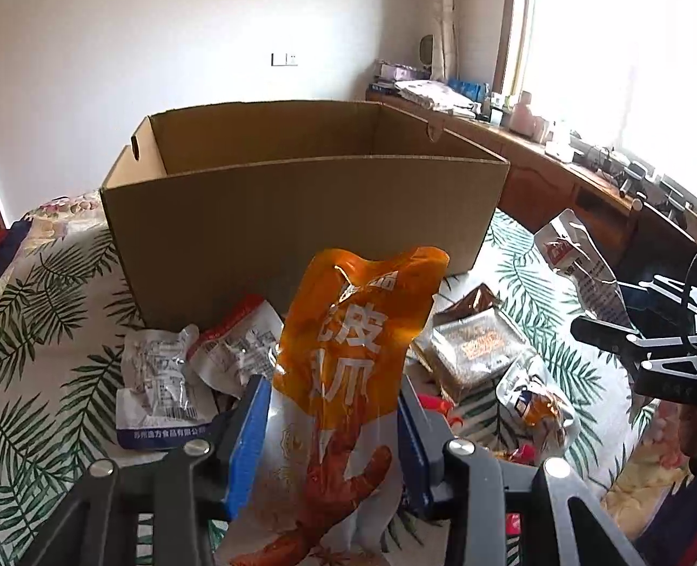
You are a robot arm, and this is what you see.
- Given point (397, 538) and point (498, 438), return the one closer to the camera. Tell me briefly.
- Point (397, 538), it seems.
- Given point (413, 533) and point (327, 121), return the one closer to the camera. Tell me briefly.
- Point (413, 533), it seems.
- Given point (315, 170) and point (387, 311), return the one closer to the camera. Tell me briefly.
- Point (387, 311), it seems.
